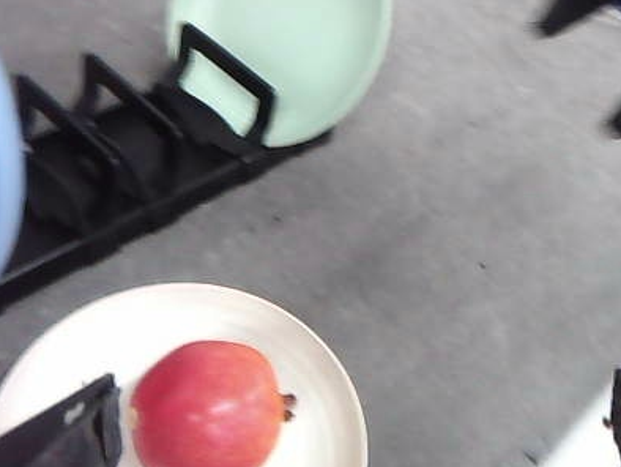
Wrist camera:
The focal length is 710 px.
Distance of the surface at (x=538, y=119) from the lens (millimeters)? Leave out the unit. 728
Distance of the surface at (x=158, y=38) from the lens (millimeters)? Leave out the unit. 693
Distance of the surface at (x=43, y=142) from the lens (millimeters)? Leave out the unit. 550
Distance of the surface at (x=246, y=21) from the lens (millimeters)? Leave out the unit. 616
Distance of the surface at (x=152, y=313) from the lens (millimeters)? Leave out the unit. 465
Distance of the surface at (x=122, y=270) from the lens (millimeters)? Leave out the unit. 505
